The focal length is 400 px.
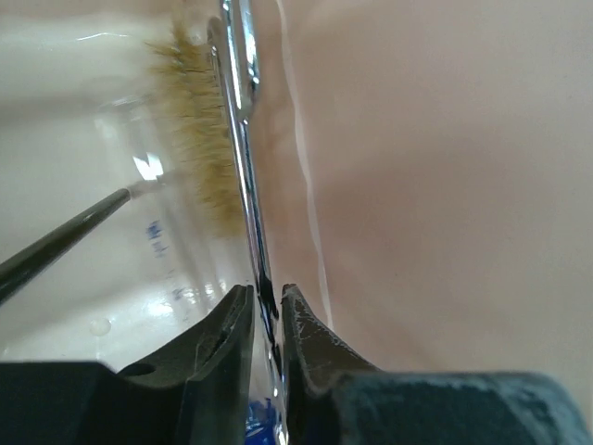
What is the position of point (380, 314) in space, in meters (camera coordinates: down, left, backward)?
(0.036, -0.032, -0.154)

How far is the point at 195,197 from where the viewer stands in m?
0.18

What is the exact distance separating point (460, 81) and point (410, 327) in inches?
3.30

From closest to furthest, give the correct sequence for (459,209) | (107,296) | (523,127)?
(523,127)
(459,209)
(107,296)

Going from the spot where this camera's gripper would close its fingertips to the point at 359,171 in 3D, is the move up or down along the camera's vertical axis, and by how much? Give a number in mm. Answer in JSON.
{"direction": "up", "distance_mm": 44}

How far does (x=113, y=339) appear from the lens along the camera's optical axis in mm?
173

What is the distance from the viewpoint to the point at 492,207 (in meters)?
0.10

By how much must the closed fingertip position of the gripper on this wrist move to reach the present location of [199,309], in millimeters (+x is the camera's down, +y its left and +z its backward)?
(15, 36, -43)

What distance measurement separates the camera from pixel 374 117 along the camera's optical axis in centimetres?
12.6

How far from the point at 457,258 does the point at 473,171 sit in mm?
27

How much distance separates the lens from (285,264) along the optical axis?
0.656 feet

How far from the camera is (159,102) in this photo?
0.17 meters

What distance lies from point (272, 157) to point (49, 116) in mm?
91

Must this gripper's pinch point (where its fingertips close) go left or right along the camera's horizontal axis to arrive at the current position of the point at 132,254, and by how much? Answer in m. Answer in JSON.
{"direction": "left", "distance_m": 0.061}

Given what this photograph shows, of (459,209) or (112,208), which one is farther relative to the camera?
(112,208)

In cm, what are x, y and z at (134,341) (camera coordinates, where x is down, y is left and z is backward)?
(5.4, 7.4, -17.8)

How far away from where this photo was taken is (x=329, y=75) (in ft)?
0.45

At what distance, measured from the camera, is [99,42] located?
15.4 centimetres

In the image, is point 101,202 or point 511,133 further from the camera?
point 101,202

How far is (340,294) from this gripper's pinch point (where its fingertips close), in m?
0.04

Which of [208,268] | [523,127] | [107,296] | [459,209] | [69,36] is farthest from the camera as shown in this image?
[208,268]

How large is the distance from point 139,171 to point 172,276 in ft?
0.16

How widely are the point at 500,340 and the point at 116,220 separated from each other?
14.8 centimetres

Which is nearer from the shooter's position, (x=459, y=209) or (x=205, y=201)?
(x=459, y=209)

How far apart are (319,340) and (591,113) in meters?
0.07

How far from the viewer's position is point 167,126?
0.17 metres

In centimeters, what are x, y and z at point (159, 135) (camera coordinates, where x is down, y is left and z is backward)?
(-3.7, 5.9, -17.0)
